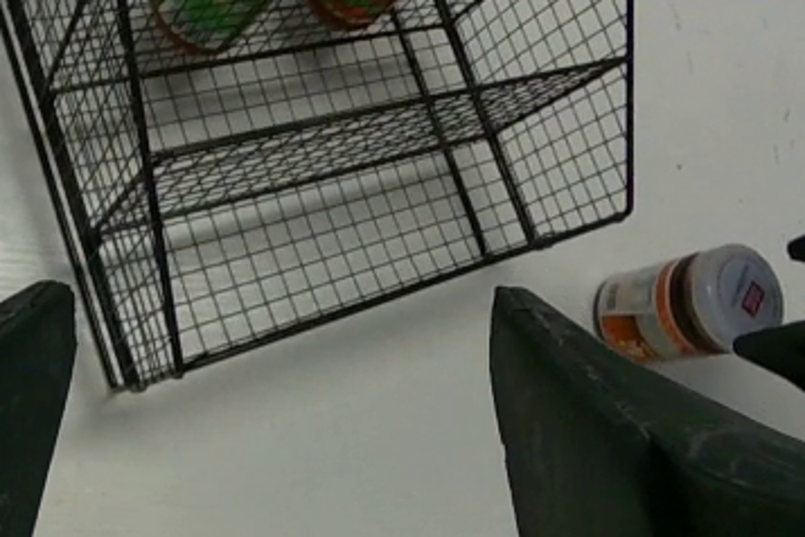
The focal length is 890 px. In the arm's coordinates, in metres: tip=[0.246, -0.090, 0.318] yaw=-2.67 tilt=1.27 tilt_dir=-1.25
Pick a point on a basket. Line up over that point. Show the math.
Basket: pixel (278, 183)
Going straight down, the gripper lands at: (5, 439)
Error right in the image ≈ 0.127 m
Error up in the image ≈ 0.144 m
Image right, in the arm's axes = (cos(yaw), sin(yaw)) = (cos(-2.67), sin(-2.67)) = (-0.891, -0.454)
Image up, in the arm's axes = (-sin(yaw), cos(yaw)) = (0.454, -0.891)
Move = error right * image right + error up * image up = 0.127 * (-0.891, -0.454) + 0.144 * (0.454, -0.891) = (-0.048, -0.186) m
Target = tip + move = (0.246, -0.090) + (-0.048, -0.186) = (0.198, -0.276) m
Length of the move = sqrt((-0.048)^2 + (-0.186)^2) = 0.192 m
Lined up to begin with (within 0.02 m)? 0.192 >= 0.02, so no
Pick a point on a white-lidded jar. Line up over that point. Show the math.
White-lidded jar: pixel (679, 307)
Going straight down, the gripper lands at: (5, 439)
Error right in the image ≈ 0.353 m
Error up in the image ≈ 0.084 m
Image right, in the arm's axes = (cos(yaw), sin(yaw)) = (cos(-2.67), sin(-2.67)) = (-0.891, -0.454)
Image up, in the arm's axes = (-sin(yaw), cos(yaw)) = (0.454, -0.891)
Move = error right * image right + error up * image up = 0.353 * (-0.891, -0.454) + 0.084 * (0.454, -0.891) = (-0.276, -0.235) m
Target = tip + move = (0.246, -0.090) + (-0.276, -0.235) = (-0.030, -0.325) m
Length of the move = sqrt((-0.276)^2 + (-0.235)^2) = 0.362 m
Lined up to begin with (within 0.02 m)? 0.362 >= 0.02, so no
